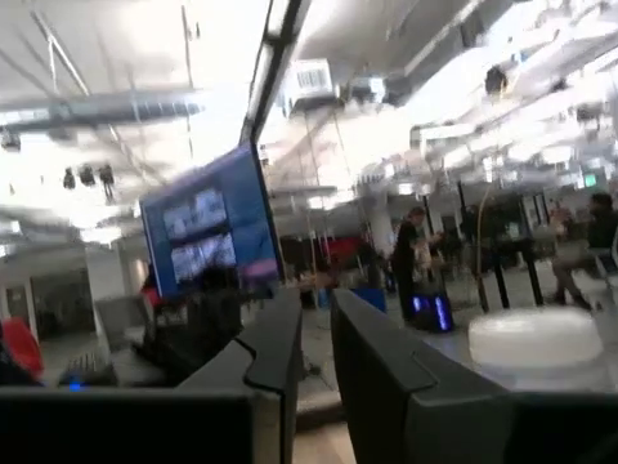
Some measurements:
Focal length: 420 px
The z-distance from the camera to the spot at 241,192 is 125 cm.
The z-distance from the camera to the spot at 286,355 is 7 cm.
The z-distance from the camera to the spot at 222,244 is 134 cm.
